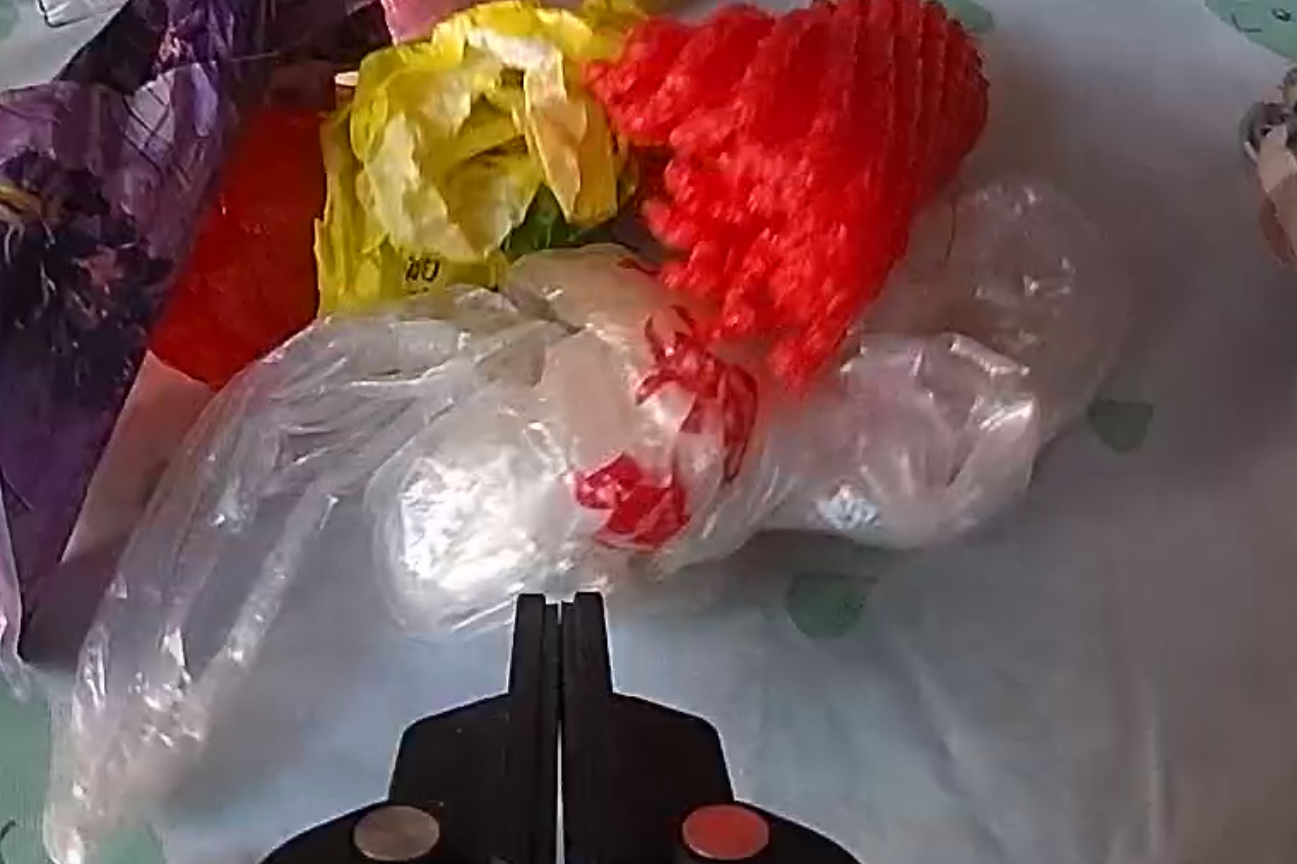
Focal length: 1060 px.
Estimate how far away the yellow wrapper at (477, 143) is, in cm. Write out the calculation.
Physical size ≈ 4.0 cm
Opposite edges: (477, 5), (477, 286)
Size in pixels = 286 - 5 = 281 px
Depth = focal length × physical size / size in pixels = 1060 × 4.0 / 281 = 15.1 cm
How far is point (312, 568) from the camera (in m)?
0.149
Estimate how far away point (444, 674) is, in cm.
14.4
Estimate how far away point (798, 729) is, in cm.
13.4
